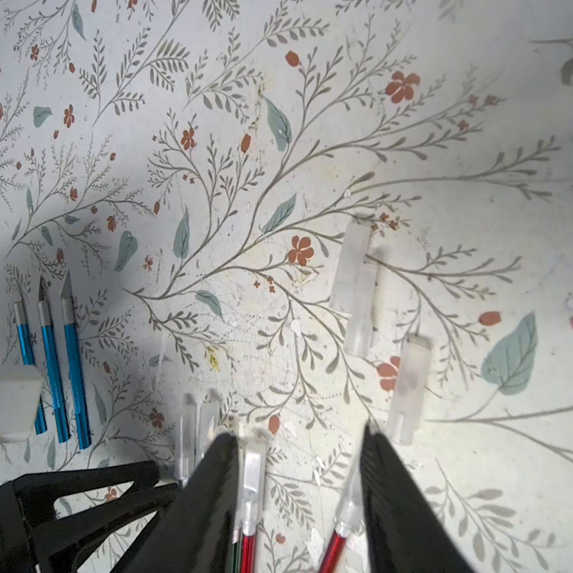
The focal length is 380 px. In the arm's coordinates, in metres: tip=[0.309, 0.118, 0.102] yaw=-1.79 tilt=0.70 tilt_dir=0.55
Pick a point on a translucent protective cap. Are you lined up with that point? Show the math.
Translucent protective cap: pixel (405, 411)
Spot straight below the gripper: (403, 365)
Offset right in the picture ≈ 0.002 m
Offset up in the picture ≈ -0.017 m
Picture right, in the arm's axes = (cos(yaw), sin(yaw)) = (cos(-1.79), sin(-1.79)) = (-0.217, -0.976)
Picture up, in the arm's axes = (-sin(yaw), cos(yaw)) = (0.976, -0.217)
Move = offset right * picture right + offset up * picture up = 0.002 * (-0.217, -0.976) + (-0.017) * (0.976, -0.217) = (-0.017, 0.002) m
Goal = tip + move = (0.309, 0.118) + (-0.017, 0.002) = (0.292, 0.120) m
Length of the move = sqrt((-0.017)^2 + 0.002^2) = 0.017 m
Lined up (within 0.02 m)? 0.017 < 0.02, so yes
